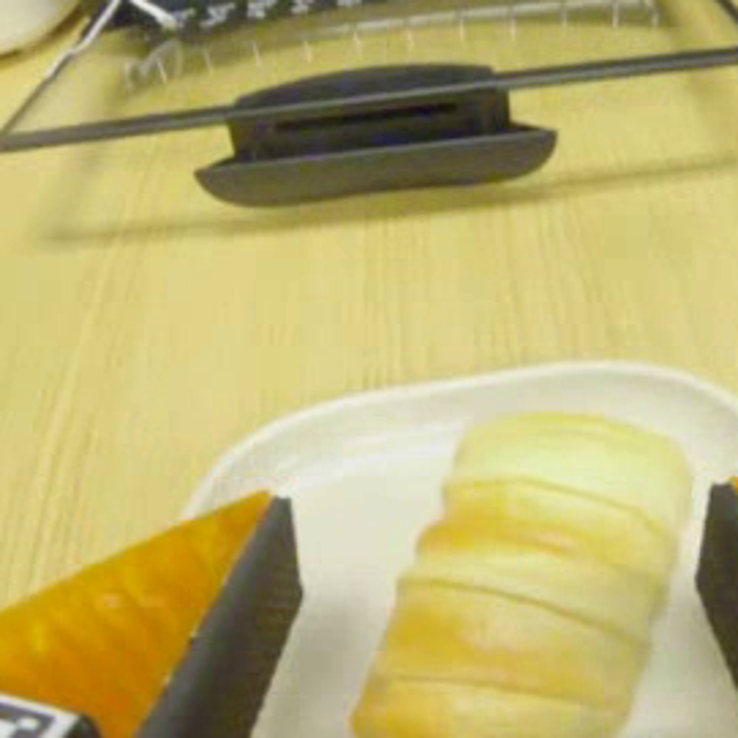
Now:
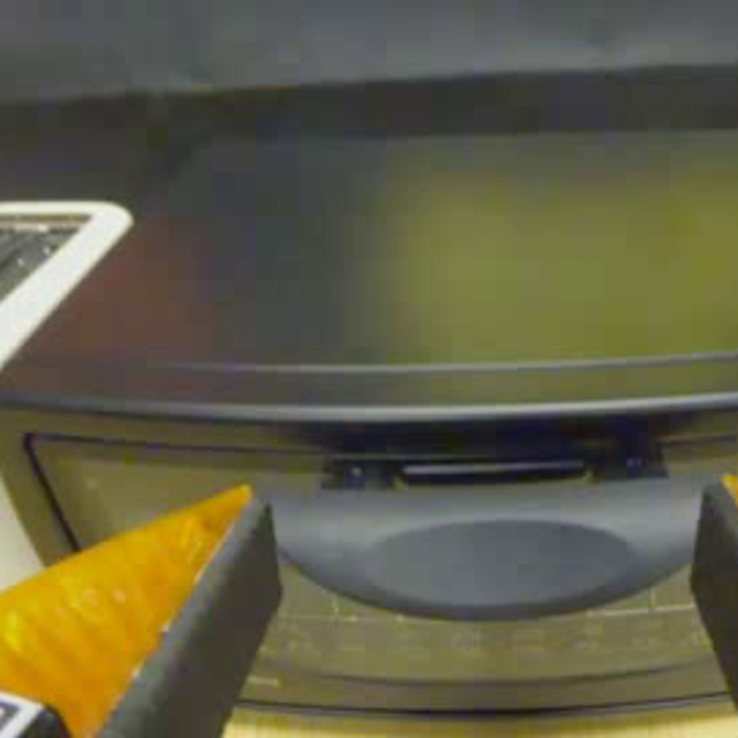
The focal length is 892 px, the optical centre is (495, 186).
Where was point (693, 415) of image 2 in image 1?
out of view
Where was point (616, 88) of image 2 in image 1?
out of view
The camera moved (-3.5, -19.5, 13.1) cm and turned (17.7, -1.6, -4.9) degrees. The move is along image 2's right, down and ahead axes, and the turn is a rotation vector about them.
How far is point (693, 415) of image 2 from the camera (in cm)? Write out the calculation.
In image 1: out of view, so can't triangulate
Depth ≈ 19.0 cm
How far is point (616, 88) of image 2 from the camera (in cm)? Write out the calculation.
In image 1: out of view, so can't triangulate
Depth ≈ 57.7 cm
